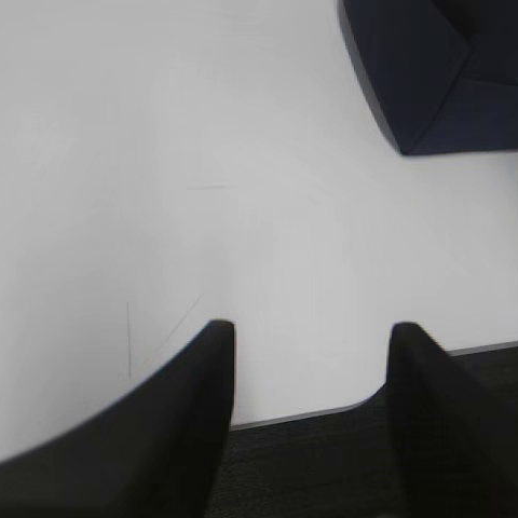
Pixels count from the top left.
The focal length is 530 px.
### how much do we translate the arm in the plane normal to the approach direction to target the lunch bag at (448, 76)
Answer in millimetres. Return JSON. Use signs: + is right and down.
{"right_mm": 97, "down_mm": -46}

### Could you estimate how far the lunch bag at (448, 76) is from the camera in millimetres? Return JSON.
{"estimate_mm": 383}

